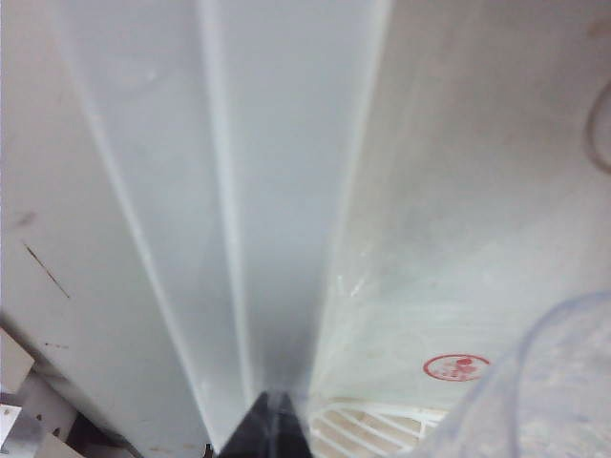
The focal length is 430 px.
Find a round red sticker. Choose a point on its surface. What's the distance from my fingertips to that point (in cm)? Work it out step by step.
Where the fingertips would meet: pixel (271, 404), depth ≈ 9.5 cm
Round red sticker: pixel (457, 366), depth ≈ 17.2 cm
Ahead = object depth - fingertip depth = 17.2 - 9.5 = 7.7 cm
Right of the fingertips ≈ 6.6 cm
Down from the fingertips ≈ 1.6 cm
Total distance = sqrt(ahead^2 + right^2 + down^2) = sqrt(7.7^2 + 6.6^2 + 1.6^2) = 10.3 cm
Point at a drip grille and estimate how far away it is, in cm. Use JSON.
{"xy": [372, 424], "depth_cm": 20.1}
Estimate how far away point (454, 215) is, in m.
0.11
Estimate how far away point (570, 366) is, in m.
0.17
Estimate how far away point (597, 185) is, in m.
0.10
